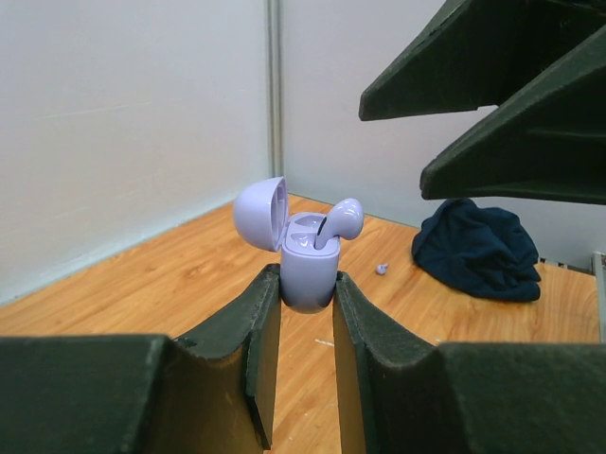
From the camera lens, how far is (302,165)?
96.8cm

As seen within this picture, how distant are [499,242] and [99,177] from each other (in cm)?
65.4

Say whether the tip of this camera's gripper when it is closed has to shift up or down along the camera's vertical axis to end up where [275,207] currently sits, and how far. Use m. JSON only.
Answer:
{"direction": "up", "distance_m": 0.026}

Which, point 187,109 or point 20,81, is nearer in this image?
point 20,81

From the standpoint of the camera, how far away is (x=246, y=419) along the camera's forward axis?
0.071 metres

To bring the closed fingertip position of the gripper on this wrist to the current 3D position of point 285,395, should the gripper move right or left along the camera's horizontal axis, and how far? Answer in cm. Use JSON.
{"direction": "left", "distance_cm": 2.4}

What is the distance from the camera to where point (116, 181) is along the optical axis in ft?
2.117

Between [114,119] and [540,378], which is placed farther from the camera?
[114,119]

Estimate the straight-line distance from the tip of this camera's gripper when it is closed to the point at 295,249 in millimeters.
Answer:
30

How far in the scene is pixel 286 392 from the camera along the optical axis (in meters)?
0.398

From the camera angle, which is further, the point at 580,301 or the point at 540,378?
the point at 580,301

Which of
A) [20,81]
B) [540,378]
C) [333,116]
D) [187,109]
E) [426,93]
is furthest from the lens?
[333,116]

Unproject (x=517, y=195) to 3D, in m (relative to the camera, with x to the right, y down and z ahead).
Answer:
(0.072, -0.012, 0.128)

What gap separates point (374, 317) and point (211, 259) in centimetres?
57.0

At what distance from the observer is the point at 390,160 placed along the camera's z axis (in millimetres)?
829

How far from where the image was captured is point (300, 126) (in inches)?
36.46

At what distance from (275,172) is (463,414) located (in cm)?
99.6

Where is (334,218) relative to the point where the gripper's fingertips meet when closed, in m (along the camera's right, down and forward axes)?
(0.010, -0.022, -0.022)

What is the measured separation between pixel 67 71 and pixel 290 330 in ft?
1.624

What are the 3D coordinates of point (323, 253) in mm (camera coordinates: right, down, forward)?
(5, 7, 121)

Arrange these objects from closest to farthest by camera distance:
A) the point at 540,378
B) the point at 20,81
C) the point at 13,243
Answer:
the point at 540,378 → the point at 20,81 → the point at 13,243

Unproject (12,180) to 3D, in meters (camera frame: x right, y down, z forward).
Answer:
(-0.419, -0.071, 0.516)

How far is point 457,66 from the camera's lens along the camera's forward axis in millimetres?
166

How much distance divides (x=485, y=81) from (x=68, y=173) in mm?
612

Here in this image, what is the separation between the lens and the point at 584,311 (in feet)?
1.722

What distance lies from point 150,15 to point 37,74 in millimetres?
211

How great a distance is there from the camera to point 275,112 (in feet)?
3.049
